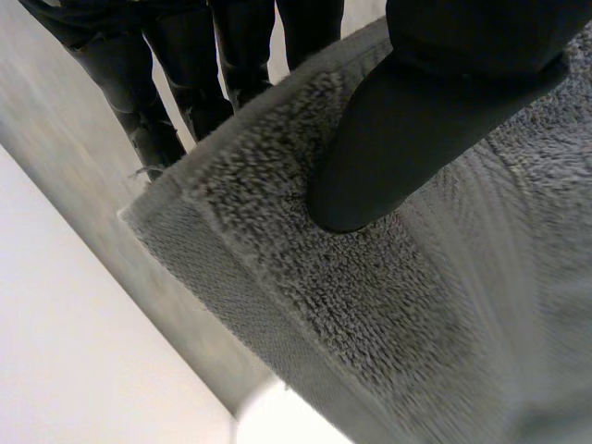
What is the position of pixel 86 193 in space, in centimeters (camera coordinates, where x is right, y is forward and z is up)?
(-38.5, 66.1, 5.7)

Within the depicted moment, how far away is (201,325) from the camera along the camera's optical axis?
70.2 cm

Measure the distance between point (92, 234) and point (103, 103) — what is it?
9.47 inches

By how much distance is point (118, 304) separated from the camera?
63.1 cm

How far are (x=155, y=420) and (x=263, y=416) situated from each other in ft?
0.65

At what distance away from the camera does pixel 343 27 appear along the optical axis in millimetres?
706

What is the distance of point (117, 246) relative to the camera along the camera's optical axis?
2.208ft

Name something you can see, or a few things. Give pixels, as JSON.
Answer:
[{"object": "towel", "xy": [371, 305]}]

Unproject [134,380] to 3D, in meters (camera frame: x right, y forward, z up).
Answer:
(-0.238, 0.529, -0.229)

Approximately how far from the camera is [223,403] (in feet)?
2.32

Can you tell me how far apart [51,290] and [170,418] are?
25.4cm

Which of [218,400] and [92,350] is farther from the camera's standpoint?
[218,400]

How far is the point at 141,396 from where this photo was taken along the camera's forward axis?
0.52 meters

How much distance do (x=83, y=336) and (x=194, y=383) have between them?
23.7 cm

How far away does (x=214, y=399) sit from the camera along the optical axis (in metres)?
0.69

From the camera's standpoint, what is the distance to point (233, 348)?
2.335 feet

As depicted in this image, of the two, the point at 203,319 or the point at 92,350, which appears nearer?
the point at 92,350

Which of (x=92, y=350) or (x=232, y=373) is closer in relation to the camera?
(x=92, y=350)
